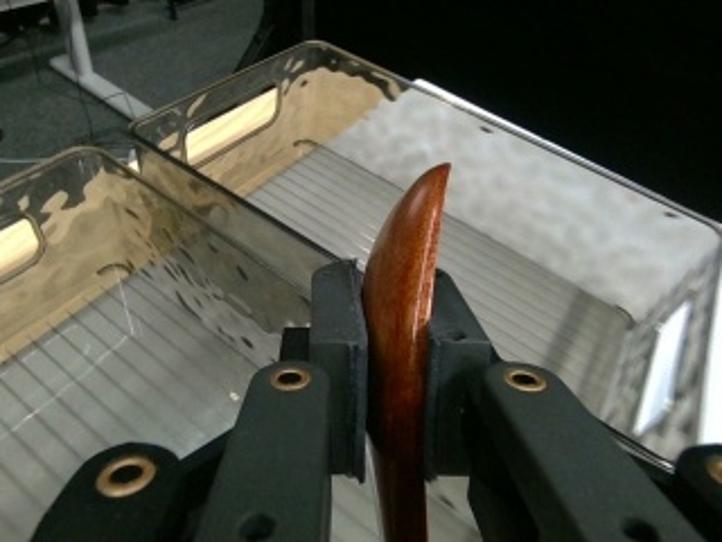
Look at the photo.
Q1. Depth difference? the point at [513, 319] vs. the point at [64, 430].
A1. Subtracting the depth of the point at [64, 430] from that of the point at [513, 319] gives 8.4 centimeters.

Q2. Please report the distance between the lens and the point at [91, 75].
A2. The camera sees the point at [91, 75] at a depth of 155.5 centimeters.

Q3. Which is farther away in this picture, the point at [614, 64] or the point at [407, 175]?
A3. In this photo, of the point at [614, 64] and the point at [407, 175], the more distant one is the point at [614, 64].

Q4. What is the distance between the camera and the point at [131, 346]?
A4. The distance from the camera to the point at [131, 346] is 23.3 centimeters.

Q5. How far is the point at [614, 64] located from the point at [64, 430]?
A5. The real-world distance between the point at [614, 64] and the point at [64, 430] is approximately 70.0 centimeters.

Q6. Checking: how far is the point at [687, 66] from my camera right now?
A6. The point at [687, 66] has a depth from the camera of 58.4 centimeters.

